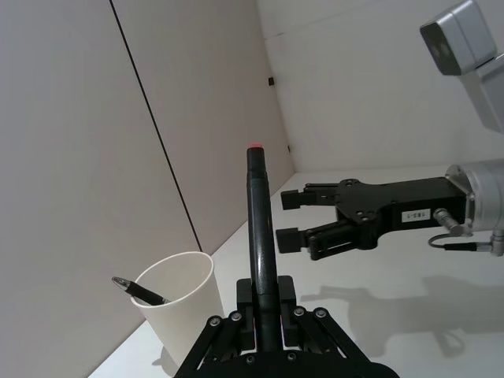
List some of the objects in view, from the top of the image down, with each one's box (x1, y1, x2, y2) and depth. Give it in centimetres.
1. white cup: [132, 252, 224, 366], 36.0 cm
2. black pen: [112, 276, 170, 306], 30.2 cm

